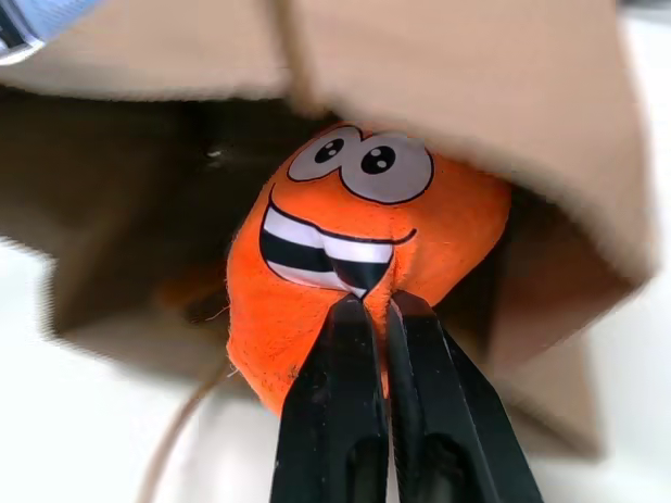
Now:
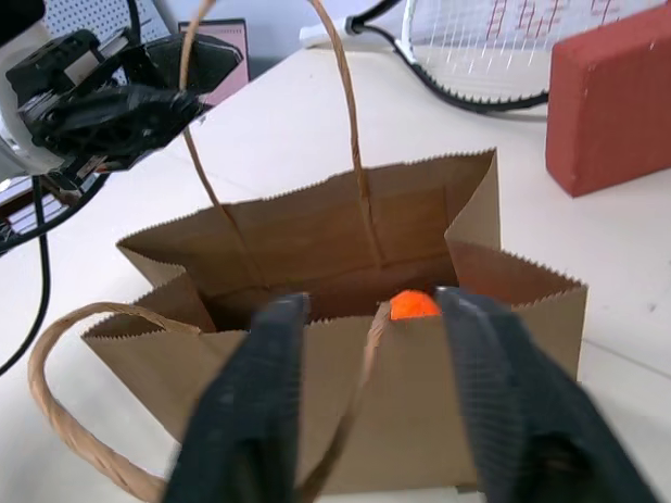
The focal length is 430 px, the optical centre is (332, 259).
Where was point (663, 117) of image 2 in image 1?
out of view
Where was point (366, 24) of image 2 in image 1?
out of view
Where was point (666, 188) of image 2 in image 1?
out of view
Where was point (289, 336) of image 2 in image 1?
on the gripper
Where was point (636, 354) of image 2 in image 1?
out of view
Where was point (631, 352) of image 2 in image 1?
out of view
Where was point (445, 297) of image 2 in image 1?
on the gripper
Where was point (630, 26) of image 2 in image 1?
out of view
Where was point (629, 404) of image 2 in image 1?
out of view
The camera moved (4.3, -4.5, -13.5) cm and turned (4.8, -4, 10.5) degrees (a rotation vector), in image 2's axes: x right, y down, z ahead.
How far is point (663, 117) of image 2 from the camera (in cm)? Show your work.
Same point in image 1: out of view, so can't triangulate
Depth by eye ≈ 33.6 cm
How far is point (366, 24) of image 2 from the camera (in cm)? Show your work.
Same point in image 1: out of view, so can't triangulate
Depth by eye ≈ 62.8 cm
